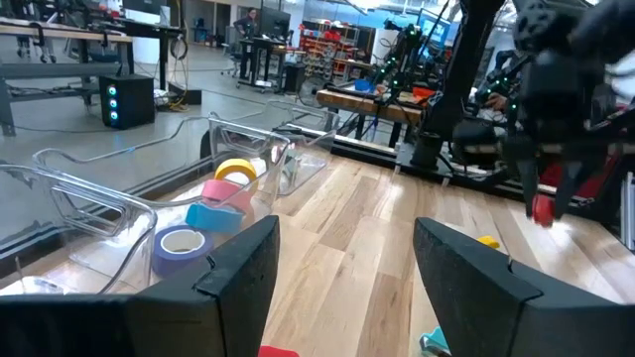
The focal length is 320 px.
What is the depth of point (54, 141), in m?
2.772
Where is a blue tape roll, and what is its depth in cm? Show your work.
Pixel: (184, 244)
Opposite edges: (152, 259), (203, 232)
Apparent span = √((203 - 152)² + (259 - 232)²) = 58 px
Actual span ≈ 5.7 cm
Distance from the camera = focal length × actual span / apparent span = 320 × 5.7 / 58 = 31.4 cm
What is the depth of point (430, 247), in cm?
9.4
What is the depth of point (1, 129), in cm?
266.8
